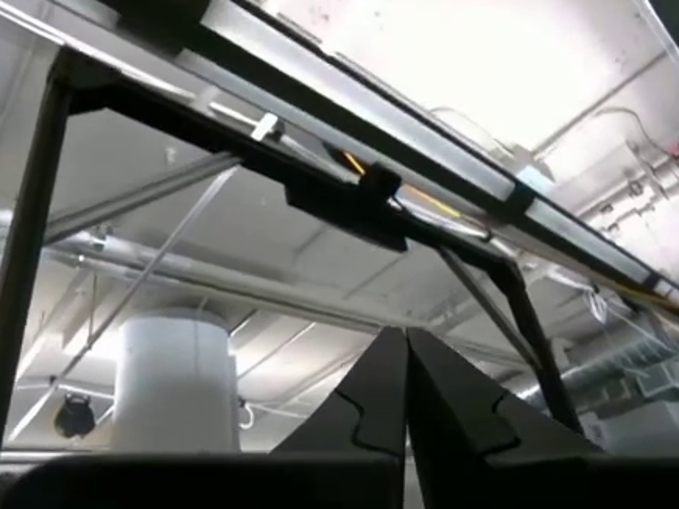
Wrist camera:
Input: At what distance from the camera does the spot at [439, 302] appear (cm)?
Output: 380.0
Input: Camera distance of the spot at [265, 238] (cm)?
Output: 294.2
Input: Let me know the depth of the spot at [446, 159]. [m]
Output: 1.473
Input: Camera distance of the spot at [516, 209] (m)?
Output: 1.709
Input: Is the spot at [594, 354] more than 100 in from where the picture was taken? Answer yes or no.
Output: Yes
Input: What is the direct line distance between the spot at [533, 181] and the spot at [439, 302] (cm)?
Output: 130.1
